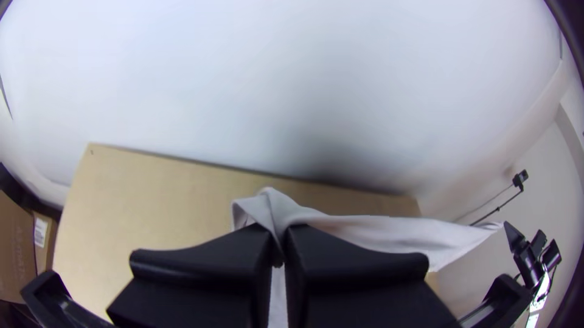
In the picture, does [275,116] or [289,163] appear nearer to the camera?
[275,116]

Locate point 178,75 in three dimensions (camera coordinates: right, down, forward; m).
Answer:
(-0.164, -0.150, 0.294)

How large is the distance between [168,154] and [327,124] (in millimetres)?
375

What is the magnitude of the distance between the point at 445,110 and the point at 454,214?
140.5 centimetres

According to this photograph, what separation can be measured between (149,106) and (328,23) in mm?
342

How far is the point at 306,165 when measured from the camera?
56.6 cm

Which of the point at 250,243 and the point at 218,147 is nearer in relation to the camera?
the point at 250,243

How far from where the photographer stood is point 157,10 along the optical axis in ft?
0.63

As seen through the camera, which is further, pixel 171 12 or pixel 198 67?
pixel 198 67

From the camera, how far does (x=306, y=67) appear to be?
1.036 ft

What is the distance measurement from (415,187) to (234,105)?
0.87m

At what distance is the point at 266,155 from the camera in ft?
1.66

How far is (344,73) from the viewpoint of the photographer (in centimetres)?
33.1

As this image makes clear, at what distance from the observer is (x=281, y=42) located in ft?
0.90

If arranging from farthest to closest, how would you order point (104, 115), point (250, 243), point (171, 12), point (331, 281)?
point (104, 115)
point (171, 12)
point (250, 243)
point (331, 281)

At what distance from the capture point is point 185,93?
1.076ft

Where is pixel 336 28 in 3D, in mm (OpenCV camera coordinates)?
(87, -207, 257)

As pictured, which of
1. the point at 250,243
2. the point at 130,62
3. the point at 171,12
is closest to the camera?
the point at 250,243

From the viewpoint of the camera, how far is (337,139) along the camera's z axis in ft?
1.59

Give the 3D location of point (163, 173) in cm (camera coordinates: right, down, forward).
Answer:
(-25.9, 1.6, 42.2)

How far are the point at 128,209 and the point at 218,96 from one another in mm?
292

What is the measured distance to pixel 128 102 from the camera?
31.3 cm

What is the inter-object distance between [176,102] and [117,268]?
337 mm
